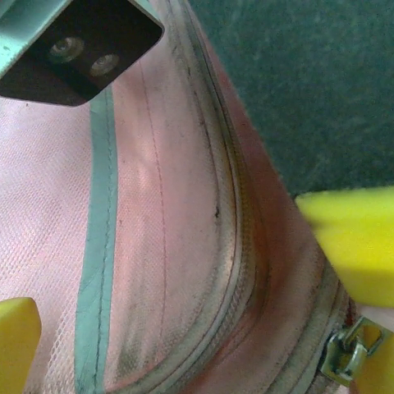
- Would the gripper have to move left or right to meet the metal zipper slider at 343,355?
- Right.
